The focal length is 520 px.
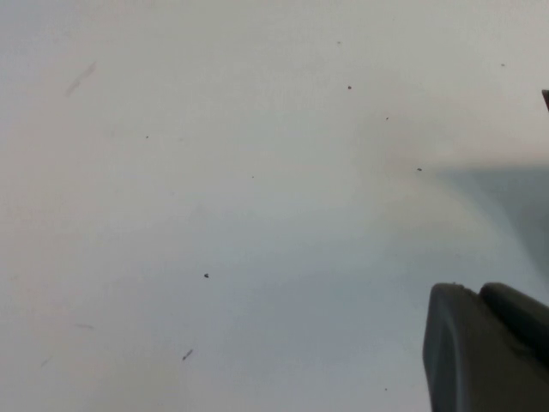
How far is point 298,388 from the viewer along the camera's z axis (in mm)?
220

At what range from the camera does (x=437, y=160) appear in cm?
28.6

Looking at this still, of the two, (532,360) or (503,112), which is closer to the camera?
(532,360)

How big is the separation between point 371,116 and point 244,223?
0.343ft

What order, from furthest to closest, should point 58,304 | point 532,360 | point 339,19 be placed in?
point 339,19 → point 58,304 → point 532,360

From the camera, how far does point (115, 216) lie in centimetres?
27.5

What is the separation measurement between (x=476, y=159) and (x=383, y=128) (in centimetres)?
5.4

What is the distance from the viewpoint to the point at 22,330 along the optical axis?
9.54 inches

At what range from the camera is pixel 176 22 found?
36.3cm

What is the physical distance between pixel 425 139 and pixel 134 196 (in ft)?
0.544

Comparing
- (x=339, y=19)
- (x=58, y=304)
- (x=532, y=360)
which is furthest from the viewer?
(x=339, y=19)

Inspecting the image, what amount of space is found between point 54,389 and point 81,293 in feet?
0.150

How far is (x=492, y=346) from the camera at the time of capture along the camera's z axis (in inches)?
3.31

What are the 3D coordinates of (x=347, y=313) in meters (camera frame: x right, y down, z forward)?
(0.035, 0.047, 0.239)

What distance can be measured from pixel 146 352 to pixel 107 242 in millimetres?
64

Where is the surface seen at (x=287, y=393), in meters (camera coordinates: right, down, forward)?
(0.007, 0.076, 0.219)

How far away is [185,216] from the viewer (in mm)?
273

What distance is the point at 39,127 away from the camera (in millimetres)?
311

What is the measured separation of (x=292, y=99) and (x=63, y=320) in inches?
7.03

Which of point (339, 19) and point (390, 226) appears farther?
point (339, 19)

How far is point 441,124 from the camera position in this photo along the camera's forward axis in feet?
0.989

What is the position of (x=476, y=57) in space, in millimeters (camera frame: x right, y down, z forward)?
(132, -101, 337)
